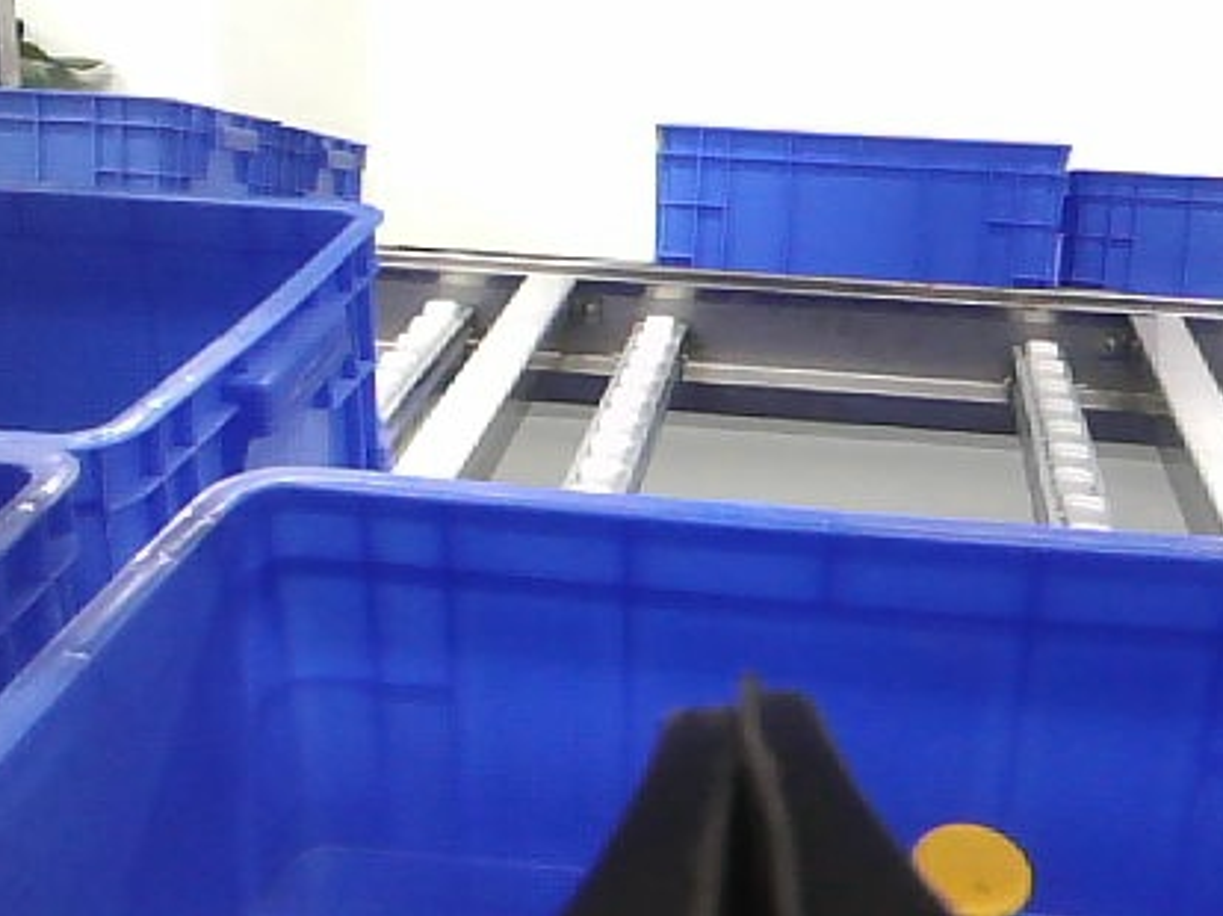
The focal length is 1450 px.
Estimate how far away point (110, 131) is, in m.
1.56
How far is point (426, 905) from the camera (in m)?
0.55
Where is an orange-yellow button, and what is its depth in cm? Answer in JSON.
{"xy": [973, 867], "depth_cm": 46.3}
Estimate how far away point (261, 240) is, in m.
0.82
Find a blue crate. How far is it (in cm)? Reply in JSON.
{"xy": [518, 595], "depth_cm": 51.5}
